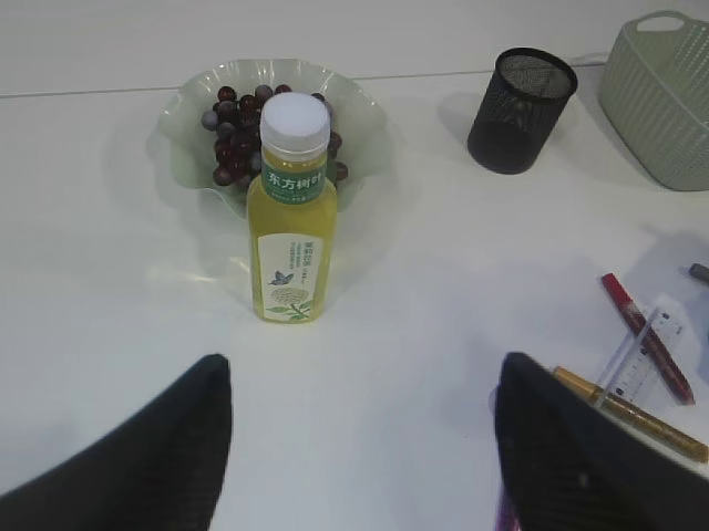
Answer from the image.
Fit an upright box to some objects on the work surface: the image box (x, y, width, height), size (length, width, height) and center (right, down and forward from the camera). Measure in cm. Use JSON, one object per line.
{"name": "yellow tea bottle", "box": [247, 93, 90, 230], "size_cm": [5.8, 4.4, 20.4], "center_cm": [-4.5, -2.2, 38.9]}

